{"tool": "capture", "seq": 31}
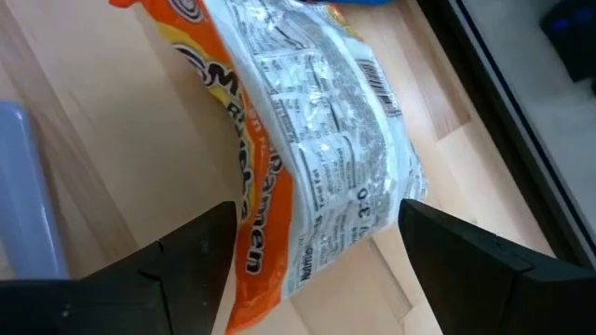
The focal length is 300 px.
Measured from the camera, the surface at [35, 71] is 123 millimeters away.
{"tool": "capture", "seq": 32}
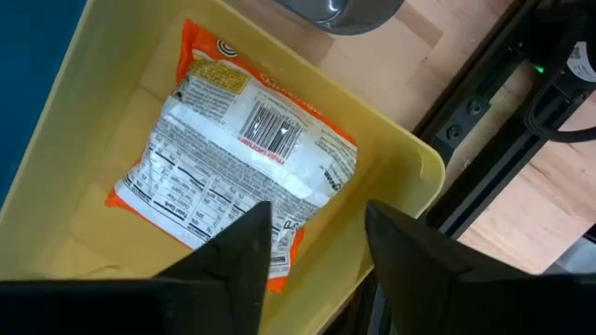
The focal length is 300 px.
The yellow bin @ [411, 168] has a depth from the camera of 187 millimeters.
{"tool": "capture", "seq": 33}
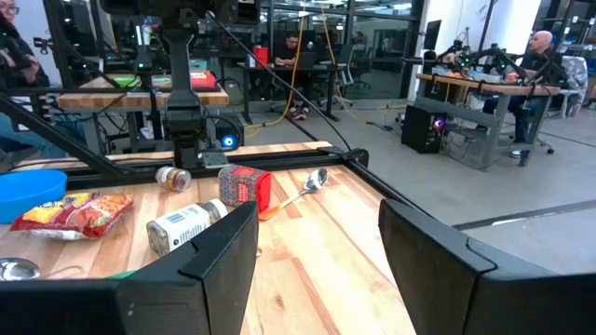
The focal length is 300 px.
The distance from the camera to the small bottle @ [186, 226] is 416 millimeters.
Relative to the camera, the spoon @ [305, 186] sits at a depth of 614 millimeters.
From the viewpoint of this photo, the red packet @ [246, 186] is 514 millimeters away.
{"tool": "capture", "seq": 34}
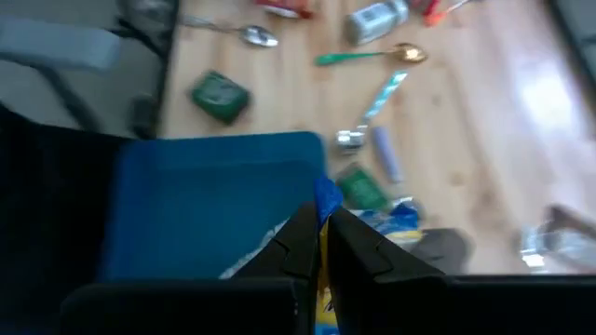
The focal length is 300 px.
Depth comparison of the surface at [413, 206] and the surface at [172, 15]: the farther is the surface at [172, 15].
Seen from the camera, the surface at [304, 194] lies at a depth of 438 millimeters.
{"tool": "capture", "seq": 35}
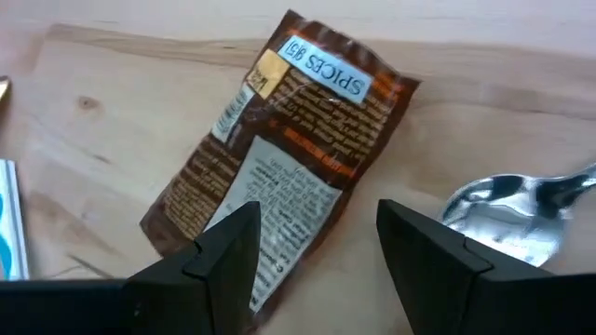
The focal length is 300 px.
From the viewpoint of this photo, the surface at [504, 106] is 108 millimeters away.
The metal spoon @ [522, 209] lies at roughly 99 millimeters from the camera.
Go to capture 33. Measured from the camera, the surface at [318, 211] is 541 millimeters away.
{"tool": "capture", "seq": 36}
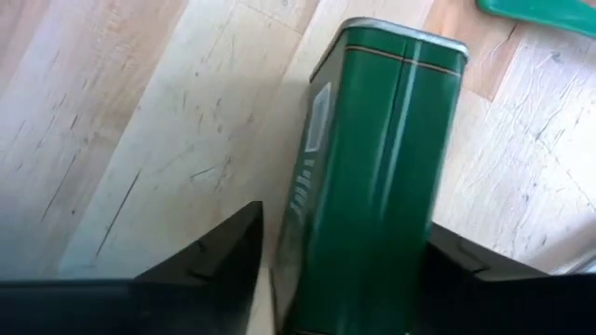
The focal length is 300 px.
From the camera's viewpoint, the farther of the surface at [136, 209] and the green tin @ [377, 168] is the surface at [136, 209].
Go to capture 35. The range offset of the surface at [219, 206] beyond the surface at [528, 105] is 28 millimeters.
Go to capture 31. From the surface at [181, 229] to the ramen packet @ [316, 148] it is 45 millimeters.
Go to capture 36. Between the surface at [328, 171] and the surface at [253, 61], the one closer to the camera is the surface at [328, 171].
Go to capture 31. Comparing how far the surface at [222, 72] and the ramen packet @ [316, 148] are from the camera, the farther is the surface at [222, 72].
